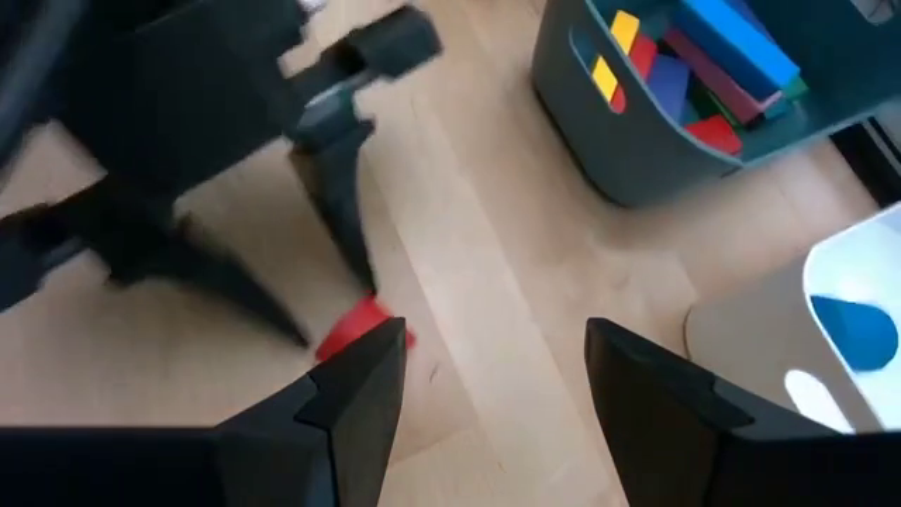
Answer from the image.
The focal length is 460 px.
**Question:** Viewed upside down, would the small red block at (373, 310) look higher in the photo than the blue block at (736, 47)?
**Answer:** yes

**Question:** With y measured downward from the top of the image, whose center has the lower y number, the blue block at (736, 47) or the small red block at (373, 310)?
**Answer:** the blue block

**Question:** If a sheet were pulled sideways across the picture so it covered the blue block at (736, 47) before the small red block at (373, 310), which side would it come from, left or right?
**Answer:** right

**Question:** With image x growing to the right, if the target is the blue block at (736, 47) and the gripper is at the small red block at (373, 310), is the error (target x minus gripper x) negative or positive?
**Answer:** positive

